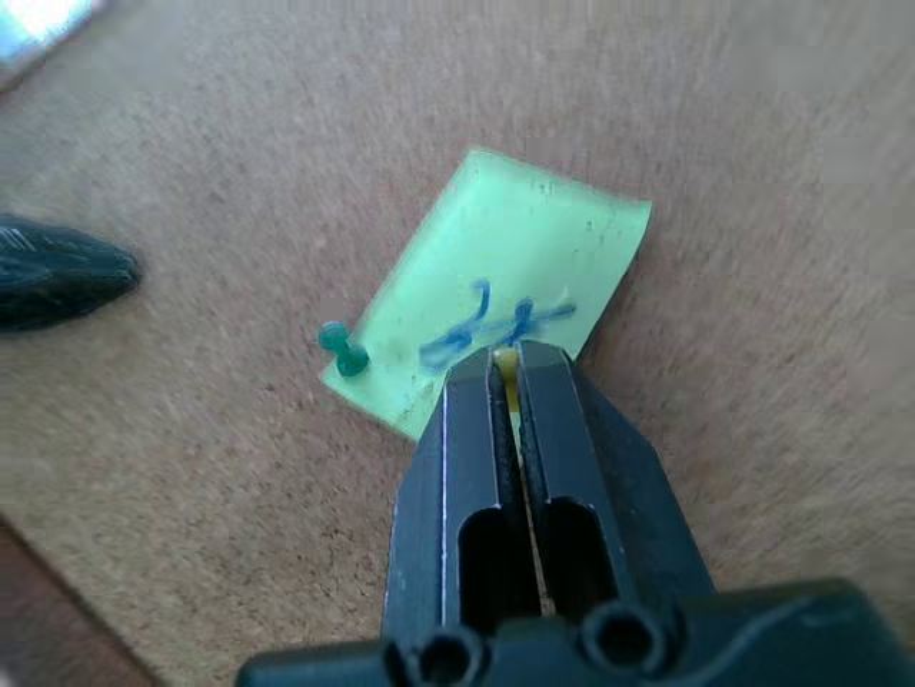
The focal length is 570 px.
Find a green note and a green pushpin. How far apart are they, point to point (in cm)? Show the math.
Green note: pixel (501, 279), depth ≈ 13.5 cm
Green pushpin: pixel (340, 349), depth ≈ 12.7 cm
Gap in the image plane ≈ 4.0 cm
Depth gap = 13.5 - 12.7 = 0.8 cm
Distance = √(gap in the image plane² + depth gap²) = √(4.0² + 0.8²) = 4.1 cm
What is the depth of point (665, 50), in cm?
16.2
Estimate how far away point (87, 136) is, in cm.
19.8
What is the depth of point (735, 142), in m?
0.142
